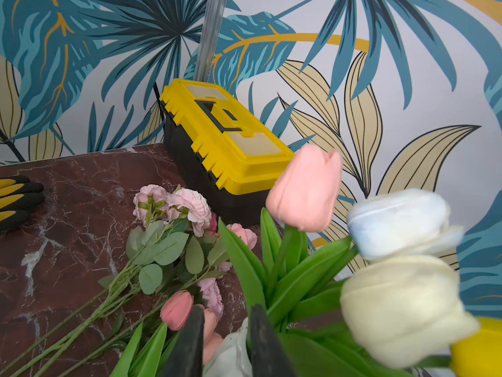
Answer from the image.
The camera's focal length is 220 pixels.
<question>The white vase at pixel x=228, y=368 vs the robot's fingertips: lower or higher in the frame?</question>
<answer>Lower</answer>
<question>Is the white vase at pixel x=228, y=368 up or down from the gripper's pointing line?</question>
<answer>down</answer>
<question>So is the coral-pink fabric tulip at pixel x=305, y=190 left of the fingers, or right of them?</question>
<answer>right</answer>
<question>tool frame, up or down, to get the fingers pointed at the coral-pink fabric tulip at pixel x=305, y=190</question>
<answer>up</answer>
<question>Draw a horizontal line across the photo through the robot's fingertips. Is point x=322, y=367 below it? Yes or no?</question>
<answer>Yes</answer>
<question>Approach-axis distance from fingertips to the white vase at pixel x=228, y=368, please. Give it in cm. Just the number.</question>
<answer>3.7</answer>
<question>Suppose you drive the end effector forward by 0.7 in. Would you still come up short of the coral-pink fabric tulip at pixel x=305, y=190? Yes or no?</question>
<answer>Yes</answer>
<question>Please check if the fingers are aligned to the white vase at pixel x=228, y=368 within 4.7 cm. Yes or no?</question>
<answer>No</answer>
